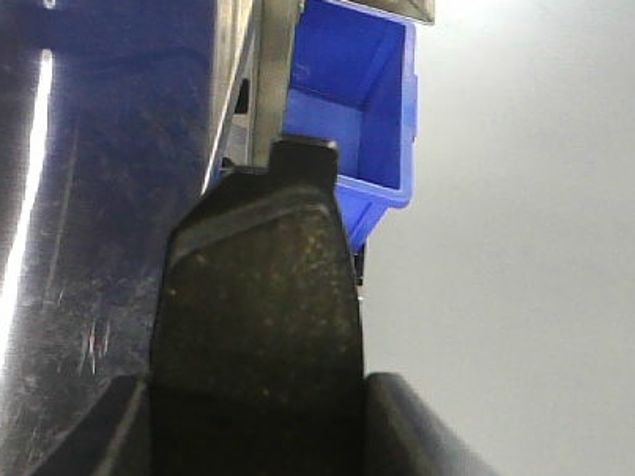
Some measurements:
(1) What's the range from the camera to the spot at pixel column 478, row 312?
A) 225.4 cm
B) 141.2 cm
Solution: B
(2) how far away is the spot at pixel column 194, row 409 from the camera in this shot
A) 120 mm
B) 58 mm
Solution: A
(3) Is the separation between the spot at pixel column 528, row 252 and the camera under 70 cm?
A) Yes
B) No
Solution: B
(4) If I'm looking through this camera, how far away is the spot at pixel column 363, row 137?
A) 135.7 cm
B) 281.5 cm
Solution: A
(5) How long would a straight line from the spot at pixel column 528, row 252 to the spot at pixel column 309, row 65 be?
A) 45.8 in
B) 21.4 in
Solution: B
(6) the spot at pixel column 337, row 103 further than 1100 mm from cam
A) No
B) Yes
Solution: B
